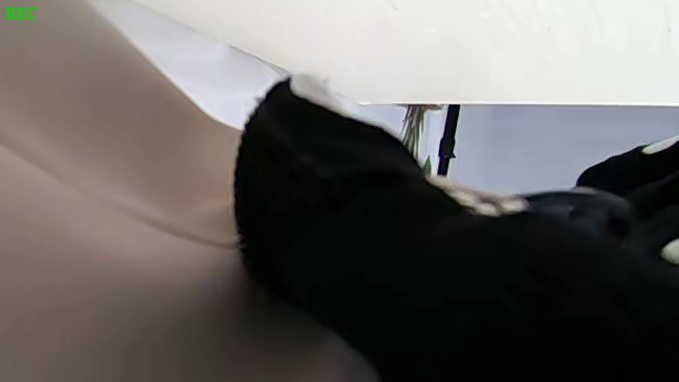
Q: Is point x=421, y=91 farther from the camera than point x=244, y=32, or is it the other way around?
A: Point x=421, y=91
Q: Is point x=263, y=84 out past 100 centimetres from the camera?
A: Nope
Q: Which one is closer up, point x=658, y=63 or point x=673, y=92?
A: Point x=658, y=63
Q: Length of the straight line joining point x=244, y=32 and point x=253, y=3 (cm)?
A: 9.4 centimetres
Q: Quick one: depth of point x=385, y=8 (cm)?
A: 50.7 centimetres
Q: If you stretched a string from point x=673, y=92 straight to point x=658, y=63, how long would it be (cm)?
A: 13.5 centimetres
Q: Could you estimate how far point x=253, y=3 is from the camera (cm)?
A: 50.7 centimetres
